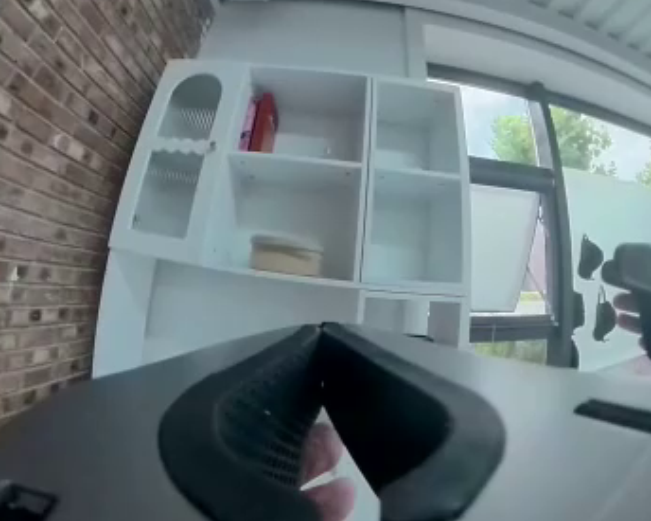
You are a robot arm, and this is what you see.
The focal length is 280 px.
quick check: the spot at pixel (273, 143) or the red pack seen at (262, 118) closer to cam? red pack seen at (262, 118)
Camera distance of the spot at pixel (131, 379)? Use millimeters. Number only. 71
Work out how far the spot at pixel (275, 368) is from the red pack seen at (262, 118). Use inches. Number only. 35.6
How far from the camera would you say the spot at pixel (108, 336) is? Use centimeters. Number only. 73.7
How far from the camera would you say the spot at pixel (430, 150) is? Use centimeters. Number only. 99.2
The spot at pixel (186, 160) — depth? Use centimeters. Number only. 72.4
